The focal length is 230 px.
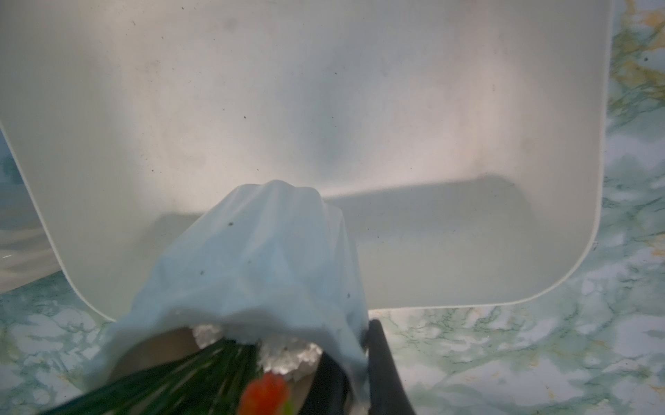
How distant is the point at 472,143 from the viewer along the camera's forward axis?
7.78 inches

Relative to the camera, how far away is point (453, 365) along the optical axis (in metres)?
0.249

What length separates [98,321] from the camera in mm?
282

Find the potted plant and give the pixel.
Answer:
[258,258]

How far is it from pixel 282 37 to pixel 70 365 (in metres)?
0.460

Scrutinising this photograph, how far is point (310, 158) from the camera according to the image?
0.700 feet

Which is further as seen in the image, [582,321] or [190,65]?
[582,321]

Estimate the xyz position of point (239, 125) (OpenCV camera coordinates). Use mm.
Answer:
(-97, -67, 212)

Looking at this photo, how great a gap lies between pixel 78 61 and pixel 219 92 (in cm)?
11.1

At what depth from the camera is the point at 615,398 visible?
240mm

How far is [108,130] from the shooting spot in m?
0.210

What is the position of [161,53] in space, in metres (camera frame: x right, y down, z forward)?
(-0.163, -0.124, 0.205)

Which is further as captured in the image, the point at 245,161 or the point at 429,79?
the point at 245,161

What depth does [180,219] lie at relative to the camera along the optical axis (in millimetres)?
235

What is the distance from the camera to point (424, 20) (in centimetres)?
18.2

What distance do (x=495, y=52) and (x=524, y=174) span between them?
3.79 inches

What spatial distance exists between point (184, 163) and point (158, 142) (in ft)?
0.097

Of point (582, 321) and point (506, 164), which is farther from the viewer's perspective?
point (582, 321)
